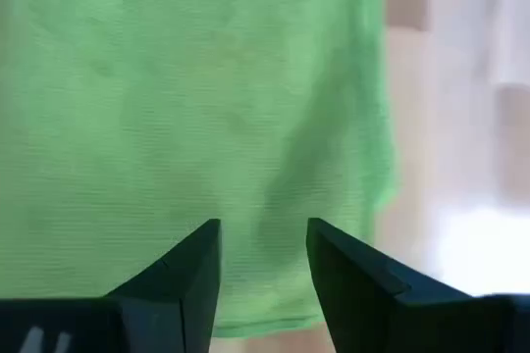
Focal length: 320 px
Operator: Are my fingertips within 3 centimeters of the green towel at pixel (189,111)? Format: JSON
Robot: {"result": false}
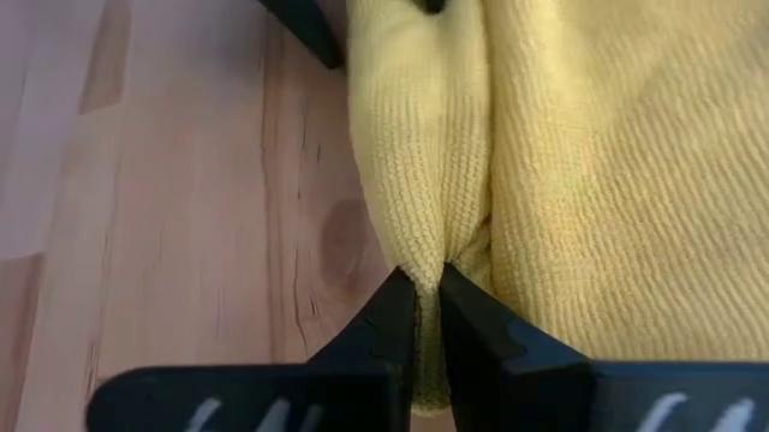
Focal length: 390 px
Operator: Are my fingertips within 3.7 centimeters of the cloth at pixel (609,162)? Format: JSON
Robot: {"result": false}
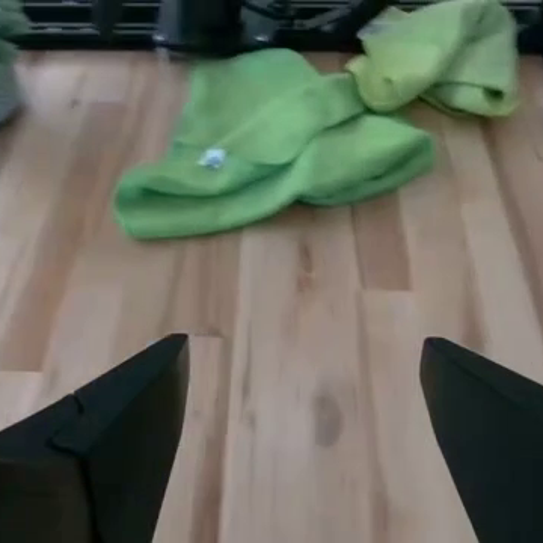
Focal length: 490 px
Operator: Are my fingertips within 28 centimeters of the green towel at pixel (439,58)? Format: JSON
Robot: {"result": false}
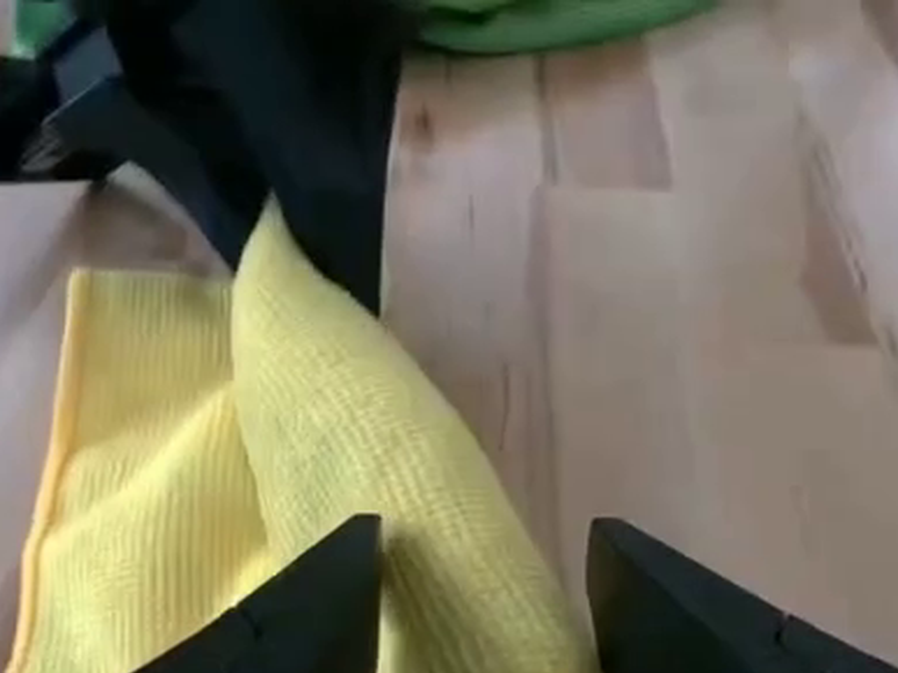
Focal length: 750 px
Operator: Are my fingertips within 10 centimeters of the cloth at pixel (256,425)? Format: JSON
Robot: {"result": true}
